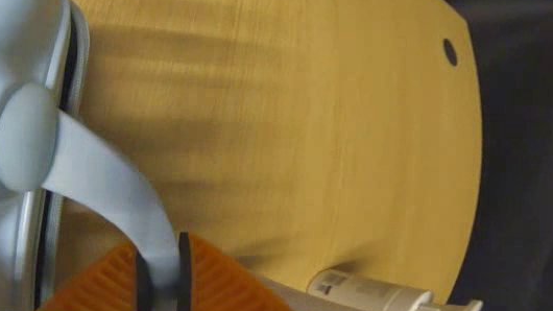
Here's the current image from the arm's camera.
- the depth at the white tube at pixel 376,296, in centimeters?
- 24.7 centimeters
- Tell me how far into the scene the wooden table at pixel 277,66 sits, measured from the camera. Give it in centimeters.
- 29.3 centimeters
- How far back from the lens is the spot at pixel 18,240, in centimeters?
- 8.6 centimeters
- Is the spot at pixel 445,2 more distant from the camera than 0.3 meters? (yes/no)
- yes
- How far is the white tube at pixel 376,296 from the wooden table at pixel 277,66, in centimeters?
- 24.3 centimeters
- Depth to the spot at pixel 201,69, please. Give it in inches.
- 9.8 inches
